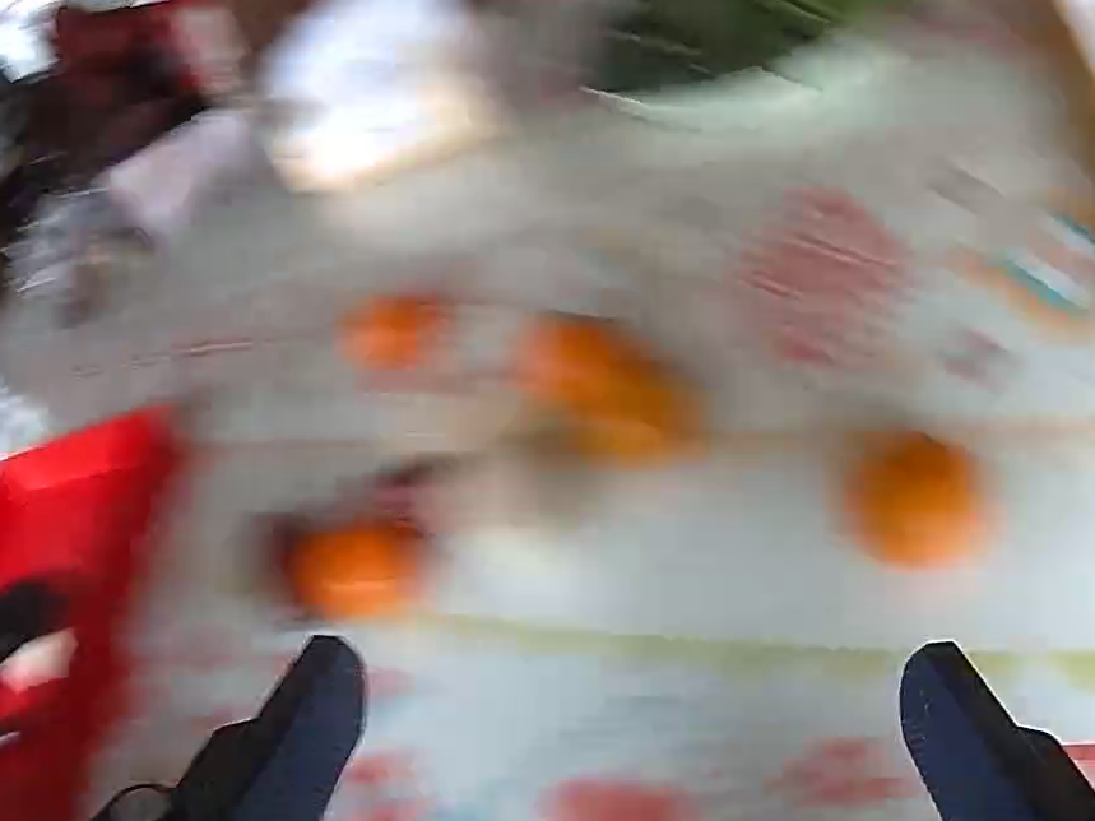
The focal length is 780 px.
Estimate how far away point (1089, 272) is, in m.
0.236
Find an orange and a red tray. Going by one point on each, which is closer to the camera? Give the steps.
Orange: at (914, 495), depth ≈ 18.5 cm
Red tray: at (54, 523), depth ≈ 39.3 cm
Comparison: 18.5 < 39.3
Closer to the camera: orange
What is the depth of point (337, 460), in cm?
32.0
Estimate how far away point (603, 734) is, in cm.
20.8
